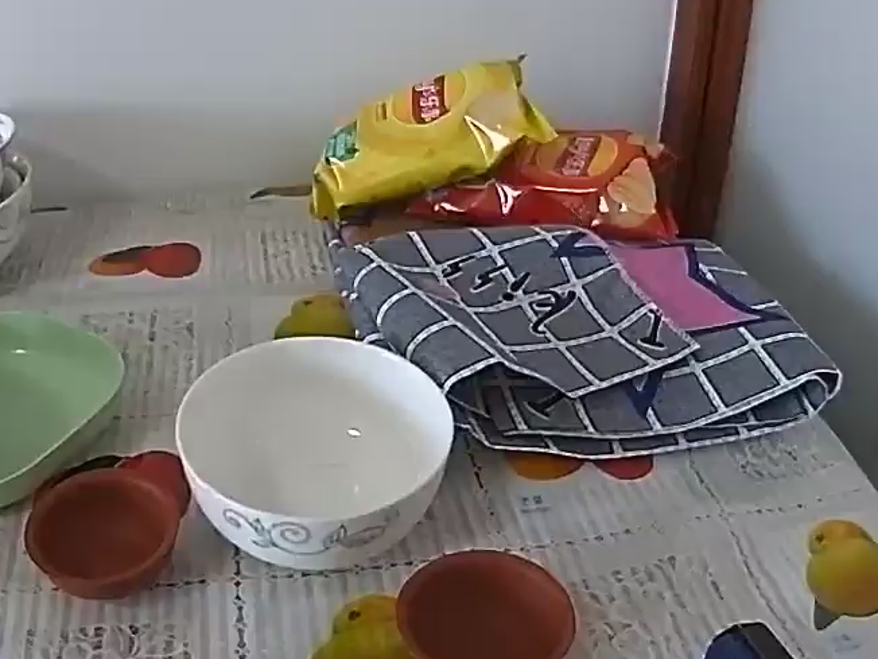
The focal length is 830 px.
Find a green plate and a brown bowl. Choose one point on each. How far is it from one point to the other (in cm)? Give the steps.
Green plate: at (38, 384), depth ≈ 48.5 cm
Brown bowl: at (486, 621), depth ≈ 33.4 cm
Difference in the image plane ≈ 26.8 cm
Depth difference = 48.5 - 33.4 = 15.1 cm
Total distance = sqrt(difference in the image plane^2 + depth difference^2) = sqrt(26.8^2 + 15.1^2) = 30.8 cm
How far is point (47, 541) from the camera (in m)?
0.36
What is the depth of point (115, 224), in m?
0.66
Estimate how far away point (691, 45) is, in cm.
68.1
